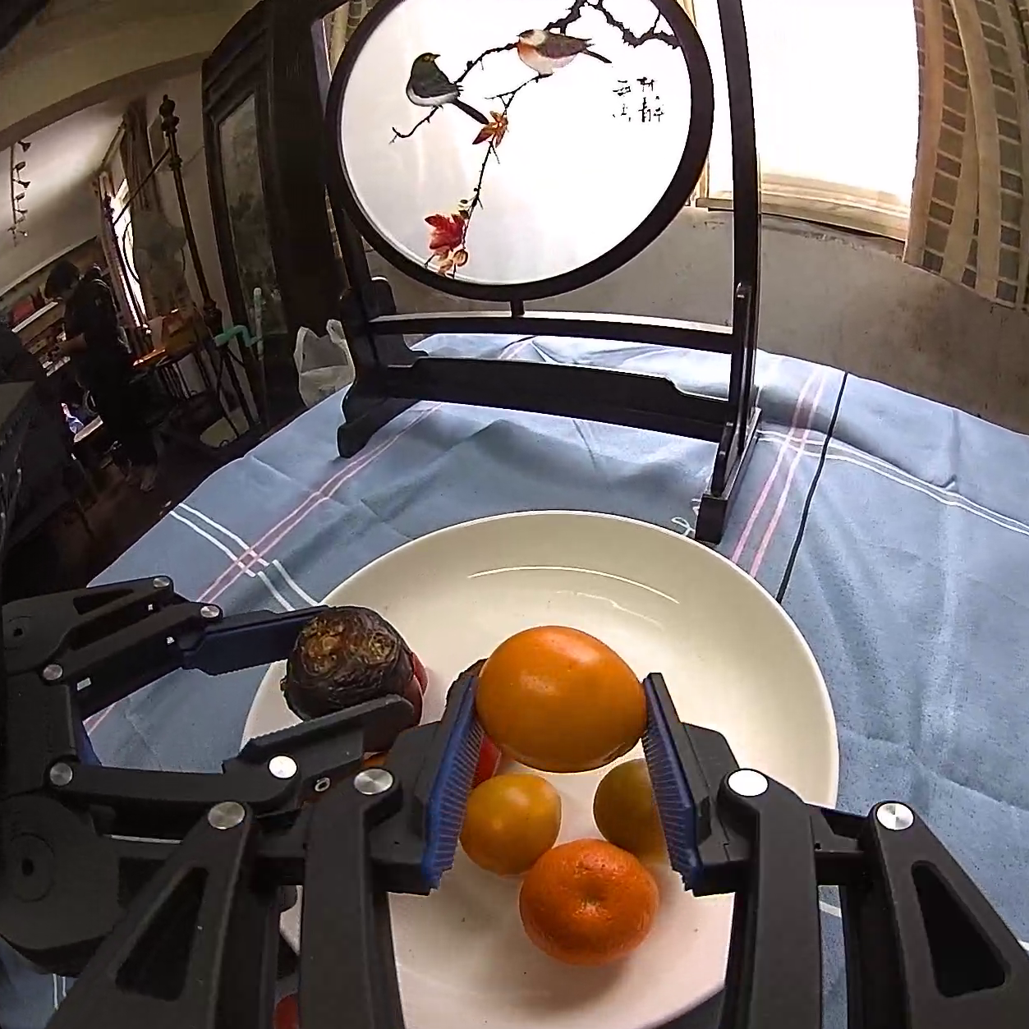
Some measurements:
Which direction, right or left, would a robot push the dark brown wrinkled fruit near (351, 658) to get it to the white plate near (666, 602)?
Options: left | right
right
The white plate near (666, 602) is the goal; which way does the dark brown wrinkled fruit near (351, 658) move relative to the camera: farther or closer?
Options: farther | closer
farther
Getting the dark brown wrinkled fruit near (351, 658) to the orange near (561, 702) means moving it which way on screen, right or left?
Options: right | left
right
